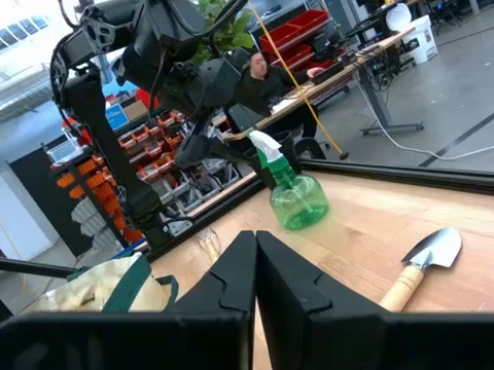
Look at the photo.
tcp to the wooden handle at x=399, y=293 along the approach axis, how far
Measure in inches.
6.0 inches
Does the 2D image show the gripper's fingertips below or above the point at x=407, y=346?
above
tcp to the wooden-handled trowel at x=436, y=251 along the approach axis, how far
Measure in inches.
7.5 inches
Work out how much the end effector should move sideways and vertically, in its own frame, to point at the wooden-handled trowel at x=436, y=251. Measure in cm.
right 20.4 centimetres, then down 11.7 centimetres
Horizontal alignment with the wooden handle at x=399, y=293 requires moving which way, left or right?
right
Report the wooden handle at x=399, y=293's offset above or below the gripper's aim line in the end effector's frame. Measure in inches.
down 5.5 inches
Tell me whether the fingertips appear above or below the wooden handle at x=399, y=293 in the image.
above
